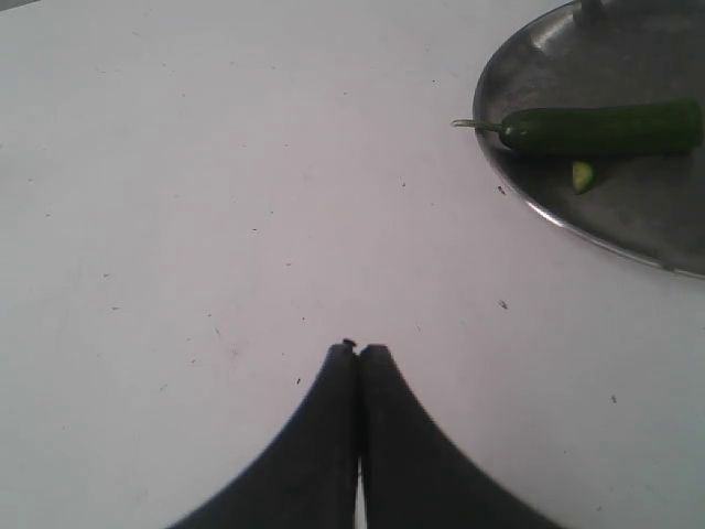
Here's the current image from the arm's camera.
The vegetable at pixel [602, 126] — depth, in m? Round it. Return JSON. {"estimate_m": 0.28}
The spot at [154, 125] — depth, in m? Round it. Return JSON. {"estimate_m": 0.40}
The spot at [28, 85] — depth, in m? Round it. Return JSON. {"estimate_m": 0.48}
The spot at [349, 294] — depth, in m? Round it. Return JSON. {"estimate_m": 0.26}
The spot at [343, 513] — depth, in m? Round it. Return JSON. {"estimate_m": 0.06}
The spot at [325, 97] — depth, in m? Round it. Return JSON. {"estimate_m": 0.39}
